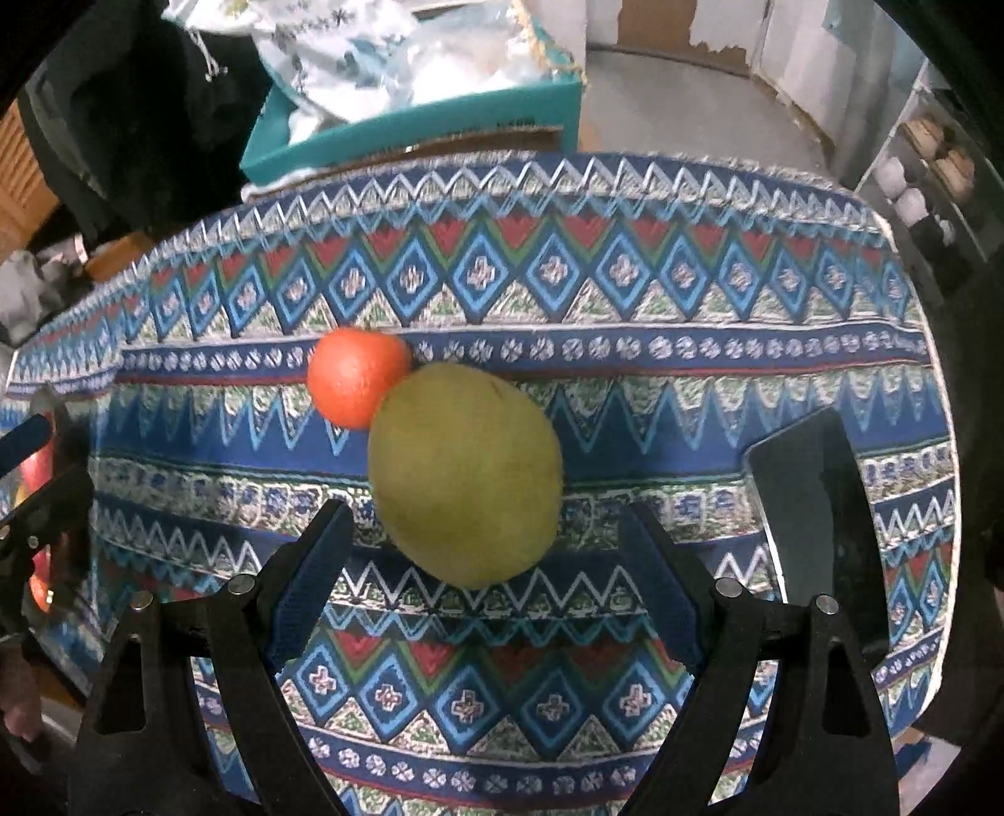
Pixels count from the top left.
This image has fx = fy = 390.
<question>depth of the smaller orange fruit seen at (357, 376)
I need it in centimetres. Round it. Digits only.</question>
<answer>14</answer>
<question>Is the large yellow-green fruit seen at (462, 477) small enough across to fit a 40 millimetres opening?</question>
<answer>No</answer>
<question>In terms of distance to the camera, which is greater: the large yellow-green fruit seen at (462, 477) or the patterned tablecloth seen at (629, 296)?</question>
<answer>patterned tablecloth</answer>
